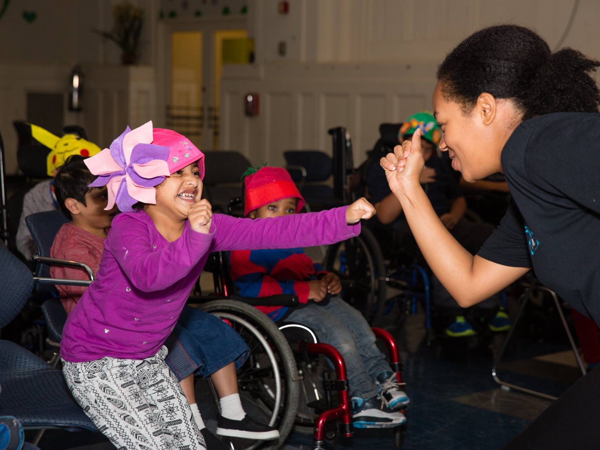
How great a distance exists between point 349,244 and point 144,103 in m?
7.21

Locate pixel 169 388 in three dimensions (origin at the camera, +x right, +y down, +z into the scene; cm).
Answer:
(-31, 39, 172)

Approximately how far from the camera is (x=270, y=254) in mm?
2677

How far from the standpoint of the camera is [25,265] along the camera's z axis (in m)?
1.95

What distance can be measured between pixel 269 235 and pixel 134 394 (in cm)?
48

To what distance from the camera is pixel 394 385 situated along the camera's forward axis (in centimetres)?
248

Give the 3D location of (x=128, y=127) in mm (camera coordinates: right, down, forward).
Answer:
(-397, -226, 1665)

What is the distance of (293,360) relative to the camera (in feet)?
7.20

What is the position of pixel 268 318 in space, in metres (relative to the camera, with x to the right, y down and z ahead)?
(-0.10, 0.29, 2.26)

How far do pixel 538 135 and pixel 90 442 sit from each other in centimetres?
201

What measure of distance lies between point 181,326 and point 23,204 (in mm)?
1492

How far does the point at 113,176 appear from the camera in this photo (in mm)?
1649

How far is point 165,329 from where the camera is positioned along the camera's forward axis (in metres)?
1.72

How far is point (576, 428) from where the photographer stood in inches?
44.4

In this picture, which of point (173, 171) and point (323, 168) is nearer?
point (173, 171)

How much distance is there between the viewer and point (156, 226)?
1674 millimetres

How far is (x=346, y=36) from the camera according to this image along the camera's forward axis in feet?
25.7

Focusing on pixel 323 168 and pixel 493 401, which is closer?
pixel 493 401

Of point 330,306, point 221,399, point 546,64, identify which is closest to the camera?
point 546,64

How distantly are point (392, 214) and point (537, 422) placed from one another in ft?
8.46

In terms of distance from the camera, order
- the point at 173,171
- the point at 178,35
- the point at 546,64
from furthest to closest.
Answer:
the point at 178,35
the point at 173,171
the point at 546,64

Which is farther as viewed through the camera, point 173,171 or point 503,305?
point 503,305

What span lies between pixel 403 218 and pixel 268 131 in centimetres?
468
